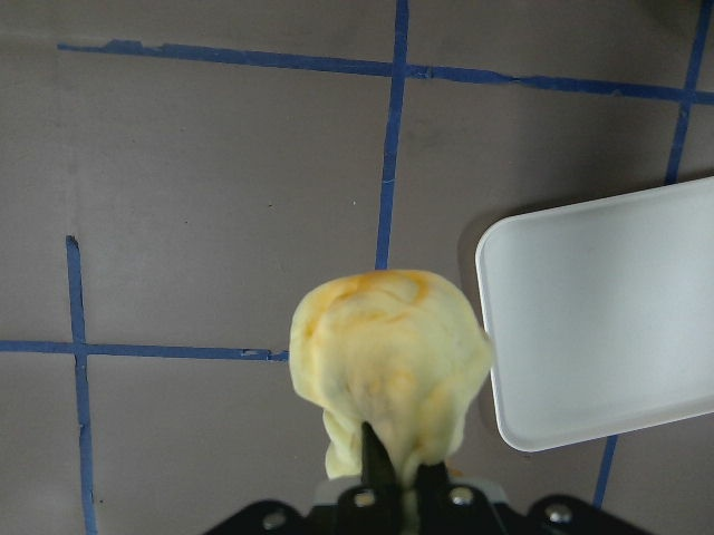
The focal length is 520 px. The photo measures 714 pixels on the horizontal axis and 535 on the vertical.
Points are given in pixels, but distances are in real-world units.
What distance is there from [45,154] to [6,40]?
81mm

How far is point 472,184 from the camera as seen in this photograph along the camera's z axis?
0.419m

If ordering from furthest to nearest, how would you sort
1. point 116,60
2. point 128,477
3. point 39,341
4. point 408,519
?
point 128,477
point 39,341
point 116,60
point 408,519

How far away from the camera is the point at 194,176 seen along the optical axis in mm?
400

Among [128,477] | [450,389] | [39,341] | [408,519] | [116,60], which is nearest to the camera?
[408,519]

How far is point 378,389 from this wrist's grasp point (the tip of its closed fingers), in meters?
0.021

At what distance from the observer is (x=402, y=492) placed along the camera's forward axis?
134 millimetres

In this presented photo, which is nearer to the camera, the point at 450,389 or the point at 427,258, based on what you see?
the point at 450,389

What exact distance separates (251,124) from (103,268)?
0.165 metres

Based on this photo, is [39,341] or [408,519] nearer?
[408,519]

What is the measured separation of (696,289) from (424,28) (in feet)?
1.065

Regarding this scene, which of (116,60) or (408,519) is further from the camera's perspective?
(116,60)

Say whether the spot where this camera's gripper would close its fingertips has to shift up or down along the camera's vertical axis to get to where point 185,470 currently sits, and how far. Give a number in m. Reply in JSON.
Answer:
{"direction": "down", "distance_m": 0.124}

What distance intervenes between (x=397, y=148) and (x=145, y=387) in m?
0.290

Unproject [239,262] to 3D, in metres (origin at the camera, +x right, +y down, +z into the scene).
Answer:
(-0.097, -0.004, 0.420)

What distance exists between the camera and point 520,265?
0.436 m

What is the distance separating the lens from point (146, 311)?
42.4cm

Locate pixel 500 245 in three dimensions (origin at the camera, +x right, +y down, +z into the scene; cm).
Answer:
(11.7, -1.8, 43.1)

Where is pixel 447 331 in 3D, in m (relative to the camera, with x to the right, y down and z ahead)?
(0.029, 0.021, 0.172)

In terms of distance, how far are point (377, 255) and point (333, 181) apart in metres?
0.071

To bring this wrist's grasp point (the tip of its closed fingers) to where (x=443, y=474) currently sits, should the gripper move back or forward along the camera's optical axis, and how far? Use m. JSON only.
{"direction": "back", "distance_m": 0.034}

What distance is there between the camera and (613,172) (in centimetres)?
42.6

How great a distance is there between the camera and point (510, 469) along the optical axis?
1.604 ft

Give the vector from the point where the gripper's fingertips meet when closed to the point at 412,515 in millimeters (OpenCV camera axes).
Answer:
(1, 2, -36)

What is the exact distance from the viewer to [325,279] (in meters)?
0.429

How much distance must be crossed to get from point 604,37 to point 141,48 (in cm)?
34.8

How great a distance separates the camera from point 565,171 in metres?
0.422
